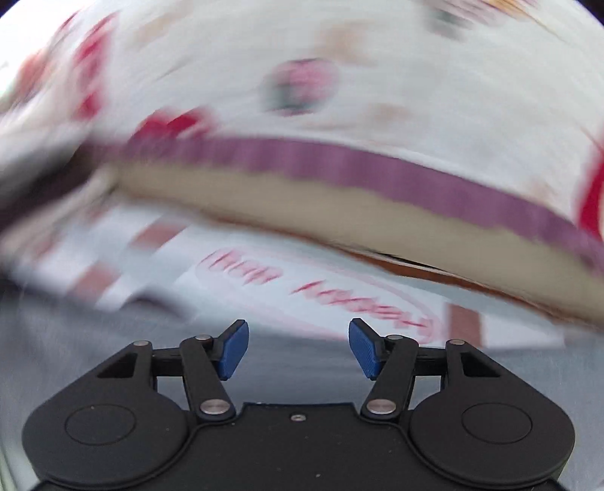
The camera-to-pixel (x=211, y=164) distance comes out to 403 mm.
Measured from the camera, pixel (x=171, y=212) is 454 mm away.
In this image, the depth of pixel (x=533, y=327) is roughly 239 mm.
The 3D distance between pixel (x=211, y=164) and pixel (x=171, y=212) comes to 118 mm.
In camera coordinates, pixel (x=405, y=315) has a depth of 269 mm.
